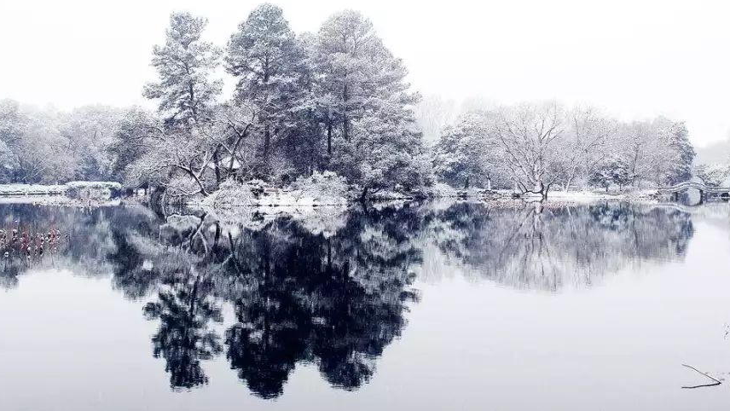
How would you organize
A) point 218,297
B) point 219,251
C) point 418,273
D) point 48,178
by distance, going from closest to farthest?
point 218,297, point 418,273, point 219,251, point 48,178

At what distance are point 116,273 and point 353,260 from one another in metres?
6.28

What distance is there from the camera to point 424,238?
23.1 meters

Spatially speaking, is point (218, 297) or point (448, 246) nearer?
point (218, 297)

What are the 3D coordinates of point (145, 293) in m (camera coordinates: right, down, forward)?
(-4.62, 1.86, 12.55)

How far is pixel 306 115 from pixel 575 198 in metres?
28.3

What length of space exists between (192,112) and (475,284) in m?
38.2

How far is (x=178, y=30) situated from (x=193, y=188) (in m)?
12.6

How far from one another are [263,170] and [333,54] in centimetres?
1041

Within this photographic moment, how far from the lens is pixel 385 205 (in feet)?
154

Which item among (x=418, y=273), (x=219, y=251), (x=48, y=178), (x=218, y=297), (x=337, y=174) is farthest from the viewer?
(x=48, y=178)

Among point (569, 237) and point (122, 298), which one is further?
point (569, 237)

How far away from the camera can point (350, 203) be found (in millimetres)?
45944

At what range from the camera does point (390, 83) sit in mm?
50421

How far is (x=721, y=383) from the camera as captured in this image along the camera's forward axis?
789 centimetres

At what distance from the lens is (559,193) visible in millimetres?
60241

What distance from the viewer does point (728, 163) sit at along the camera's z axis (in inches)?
3122

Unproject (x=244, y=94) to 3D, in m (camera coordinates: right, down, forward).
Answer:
(-9.38, -8.65, 46.23)

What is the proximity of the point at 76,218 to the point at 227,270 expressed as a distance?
2018 cm

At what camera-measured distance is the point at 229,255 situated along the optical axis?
57.8 feet

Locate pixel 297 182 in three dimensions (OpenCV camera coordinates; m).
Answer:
(-4.88, -1.63, 43.07)

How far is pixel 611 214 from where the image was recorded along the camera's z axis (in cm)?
3721

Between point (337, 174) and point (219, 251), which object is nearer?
point (219, 251)
